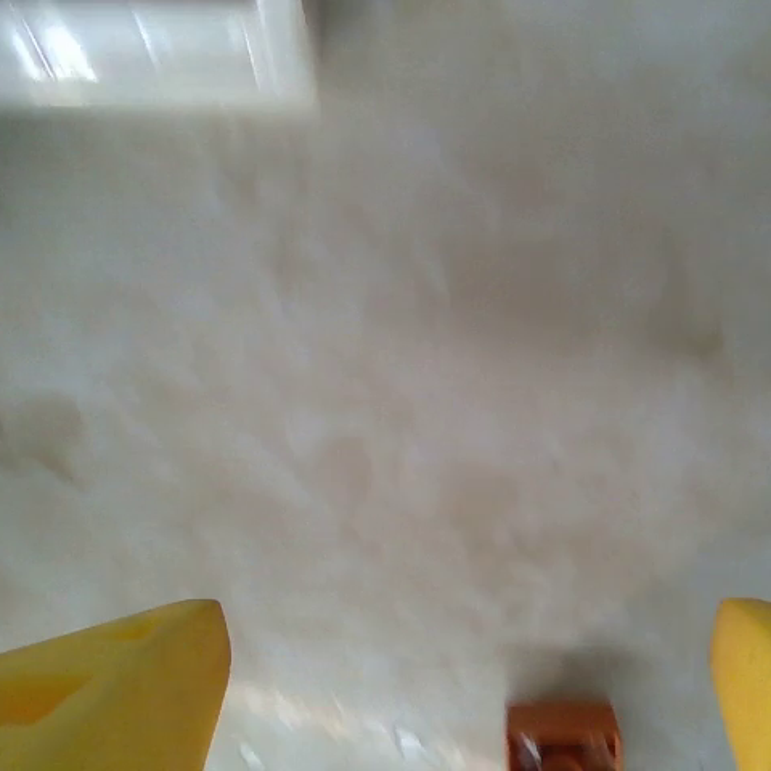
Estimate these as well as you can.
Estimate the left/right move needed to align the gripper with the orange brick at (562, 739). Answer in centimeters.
3 cm right
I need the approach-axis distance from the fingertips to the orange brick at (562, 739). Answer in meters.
~0.04 m
